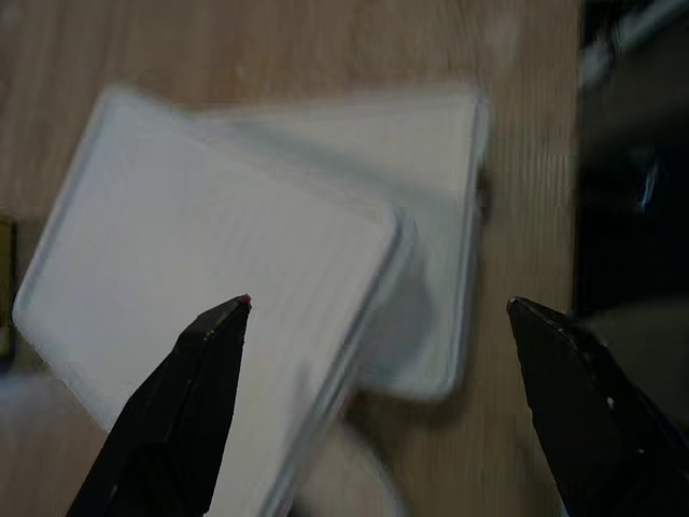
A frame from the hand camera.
Question: What's the z-distance of the point at column 6, row 427 from the camera?
(a) 8 inches
(b) 4 inches
(c) 29 inches
(d) 15 inches
Answer: d

Question: What's the z-distance of the point at column 539, row 49 from the camera?
(a) 9 inches
(b) 6 inches
Answer: a

Question: What's the z-distance of the point at column 135, row 33 from the camera?
(a) 17 inches
(b) 64 inches
(c) 33 inches
(d) 126 inches
Answer: a

